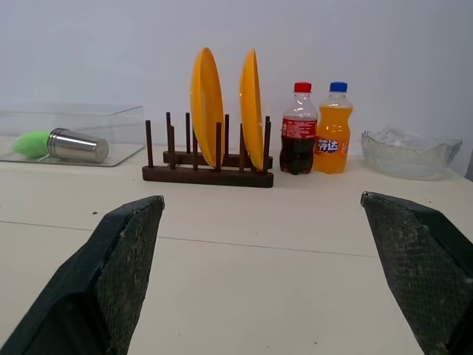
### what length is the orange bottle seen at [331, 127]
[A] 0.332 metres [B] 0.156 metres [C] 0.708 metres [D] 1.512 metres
[B] 0.156 metres

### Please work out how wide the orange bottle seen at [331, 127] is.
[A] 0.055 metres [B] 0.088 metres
[A] 0.055 metres

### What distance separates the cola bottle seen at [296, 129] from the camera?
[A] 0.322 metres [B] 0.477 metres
[B] 0.477 metres

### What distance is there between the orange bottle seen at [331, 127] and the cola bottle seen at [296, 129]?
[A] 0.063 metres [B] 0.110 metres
[A] 0.063 metres

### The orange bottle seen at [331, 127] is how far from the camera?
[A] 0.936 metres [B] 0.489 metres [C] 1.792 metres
[B] 0.489 metres

